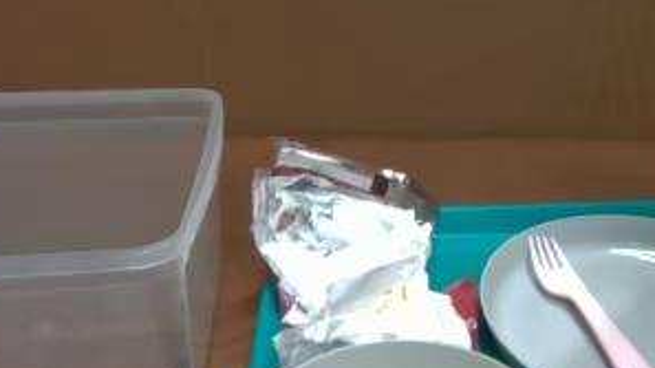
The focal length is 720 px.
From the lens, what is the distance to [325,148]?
0.606 m

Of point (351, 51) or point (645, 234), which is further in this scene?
point (351, 51)

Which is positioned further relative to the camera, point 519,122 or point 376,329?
point 519,122

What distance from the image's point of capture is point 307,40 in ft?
1.978

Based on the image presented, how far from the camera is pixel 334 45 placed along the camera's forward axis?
0.601 metres

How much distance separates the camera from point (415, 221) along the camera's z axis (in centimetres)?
38.9

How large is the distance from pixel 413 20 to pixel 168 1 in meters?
0.195

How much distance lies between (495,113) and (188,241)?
1.276 feet

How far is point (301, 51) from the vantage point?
1.992 ft

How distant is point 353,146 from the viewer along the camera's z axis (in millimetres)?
609

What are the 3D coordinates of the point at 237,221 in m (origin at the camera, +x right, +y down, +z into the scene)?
(-0.059, 0.026, 0.500)

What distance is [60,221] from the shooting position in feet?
1.493

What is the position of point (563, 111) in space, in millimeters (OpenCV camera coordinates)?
(204, -63, 603)

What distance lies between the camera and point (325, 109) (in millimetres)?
626

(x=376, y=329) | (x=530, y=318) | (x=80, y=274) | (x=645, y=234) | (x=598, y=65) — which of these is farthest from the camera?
(x=598, y=65)

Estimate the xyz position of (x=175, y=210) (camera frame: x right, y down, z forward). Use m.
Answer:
(-0.090, 0.017, 0.451)

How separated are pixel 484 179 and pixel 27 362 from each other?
0.349 metres

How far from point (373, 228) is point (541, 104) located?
28.6 centimetres

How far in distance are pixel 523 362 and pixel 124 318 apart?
177mm

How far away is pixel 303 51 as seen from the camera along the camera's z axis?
0.607 m

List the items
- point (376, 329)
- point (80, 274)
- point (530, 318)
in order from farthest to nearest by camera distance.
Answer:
point (530, 318) > point (376, 329) > point (80, 274)

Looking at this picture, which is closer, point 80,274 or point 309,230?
point 80,274

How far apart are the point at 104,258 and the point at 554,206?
297 millimetres
